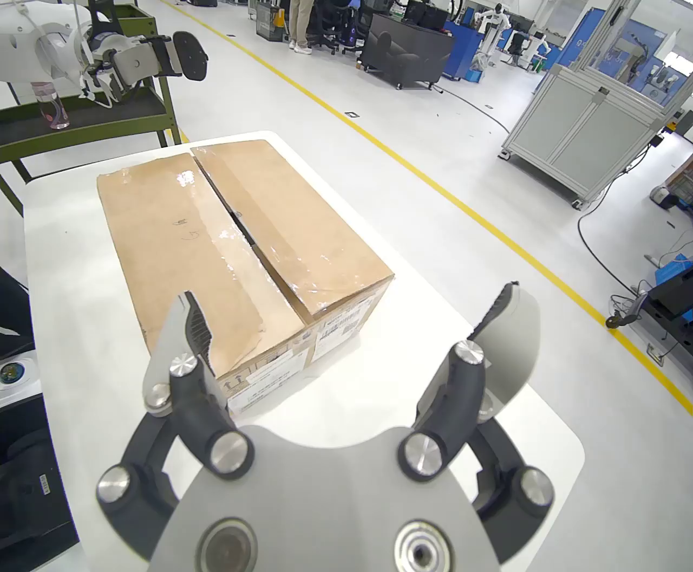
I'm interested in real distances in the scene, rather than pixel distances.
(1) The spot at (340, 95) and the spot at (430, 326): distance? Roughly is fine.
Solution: My estimate is 3.13 metres.
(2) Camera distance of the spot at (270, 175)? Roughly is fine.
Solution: Its depth is about 0.37 metres.
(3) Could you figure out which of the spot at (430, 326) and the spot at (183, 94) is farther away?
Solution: That's the spot at (183, 94).
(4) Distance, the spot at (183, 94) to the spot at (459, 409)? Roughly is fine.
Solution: The distance is about 2.99 metres.
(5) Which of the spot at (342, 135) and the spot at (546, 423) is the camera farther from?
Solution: The more distant is the spot at (342, 135).
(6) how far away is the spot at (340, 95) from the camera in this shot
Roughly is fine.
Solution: Roughly 2.76 metres from the viewpoint.
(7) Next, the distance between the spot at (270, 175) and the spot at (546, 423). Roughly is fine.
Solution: 0.57 metres or so.
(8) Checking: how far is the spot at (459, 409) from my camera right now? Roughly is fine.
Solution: Looks like 0.06 metres.
